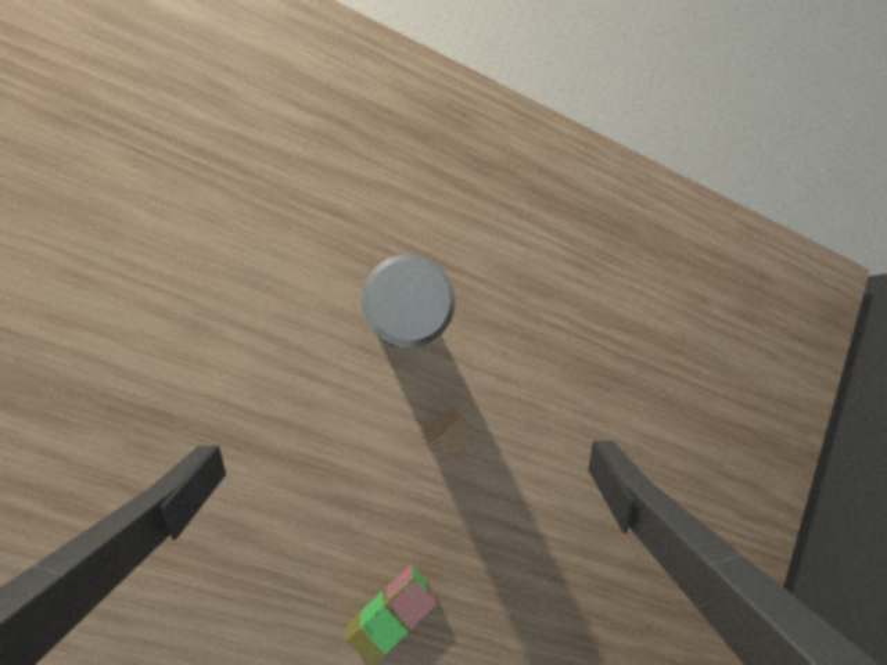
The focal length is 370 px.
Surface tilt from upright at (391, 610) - 89°
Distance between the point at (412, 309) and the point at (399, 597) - 25.8 centimetres
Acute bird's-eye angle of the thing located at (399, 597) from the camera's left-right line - 40°
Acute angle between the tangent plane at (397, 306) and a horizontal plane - 0°
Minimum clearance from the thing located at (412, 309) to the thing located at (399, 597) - 19.4 centimetres
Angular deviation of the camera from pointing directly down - 9°
